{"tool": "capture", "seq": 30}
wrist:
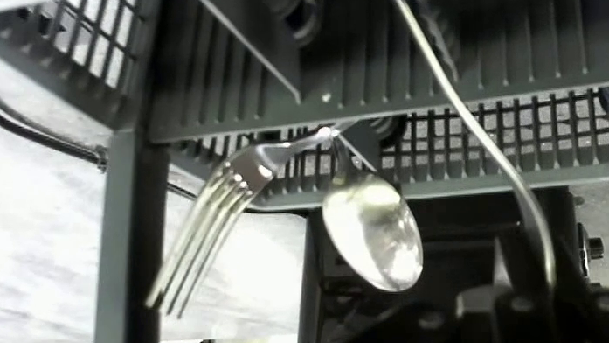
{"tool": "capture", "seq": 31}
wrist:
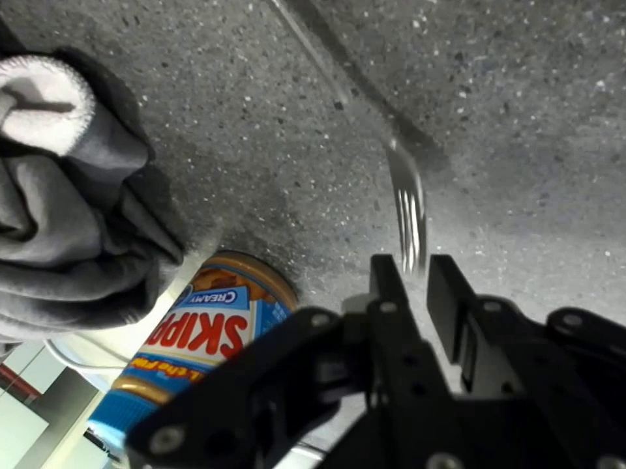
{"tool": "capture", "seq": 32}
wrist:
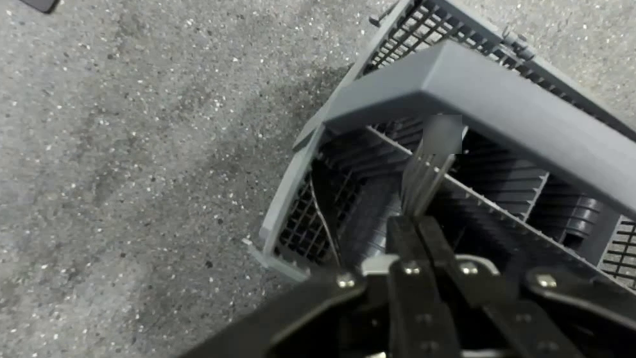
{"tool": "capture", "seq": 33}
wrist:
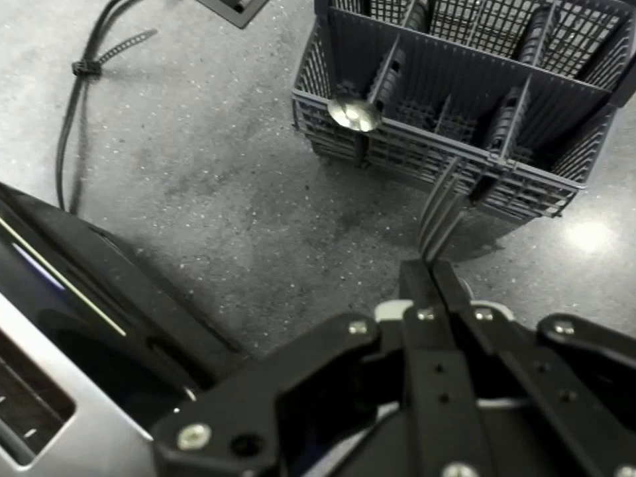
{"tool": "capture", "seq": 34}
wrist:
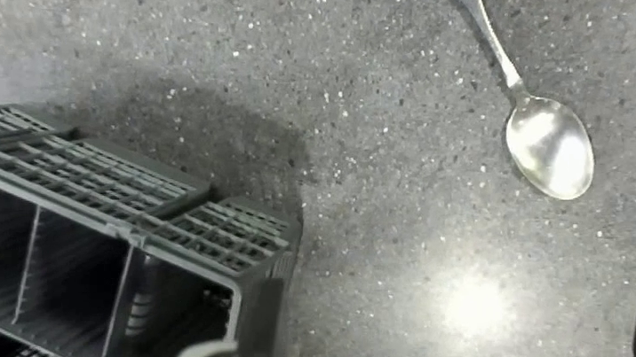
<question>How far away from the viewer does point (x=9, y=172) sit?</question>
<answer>I'd say 0.320 meters.</answer>
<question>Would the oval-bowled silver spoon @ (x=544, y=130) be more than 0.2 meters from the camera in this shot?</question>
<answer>yes</answer>
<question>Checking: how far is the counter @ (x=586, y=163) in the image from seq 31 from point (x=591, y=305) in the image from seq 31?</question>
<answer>Roughly 0.081 meters.</answer>
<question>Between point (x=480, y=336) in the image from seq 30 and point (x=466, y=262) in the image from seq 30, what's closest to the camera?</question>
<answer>It's point (x=480, y=336) in the image from seq 30.</answer>
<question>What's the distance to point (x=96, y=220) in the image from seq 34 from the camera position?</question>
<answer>It's roughly 0.299 meters from the lens.</answer>
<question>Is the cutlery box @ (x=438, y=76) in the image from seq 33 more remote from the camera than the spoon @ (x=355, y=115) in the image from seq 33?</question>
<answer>yes</answer>
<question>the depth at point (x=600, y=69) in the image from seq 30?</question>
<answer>Its depth is about 0.186 meters.</answer>
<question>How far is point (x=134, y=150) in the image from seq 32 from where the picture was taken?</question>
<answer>Its depth is about 0.311 meters.</answer>
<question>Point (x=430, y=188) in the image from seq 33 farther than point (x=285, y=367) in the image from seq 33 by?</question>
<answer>Looks like 0.328 meters.</answer>
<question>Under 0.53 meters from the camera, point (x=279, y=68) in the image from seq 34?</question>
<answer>yes</answer>
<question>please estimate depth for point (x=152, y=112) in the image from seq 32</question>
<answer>0.314 meters, roughly.</answer>
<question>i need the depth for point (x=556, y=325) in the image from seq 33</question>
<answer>0.119 meters from the camera.</answer>
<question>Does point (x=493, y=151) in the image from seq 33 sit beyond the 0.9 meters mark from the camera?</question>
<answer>no</answer>
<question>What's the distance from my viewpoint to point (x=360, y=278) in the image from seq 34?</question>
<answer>0.396 meters from the camera.</answer>
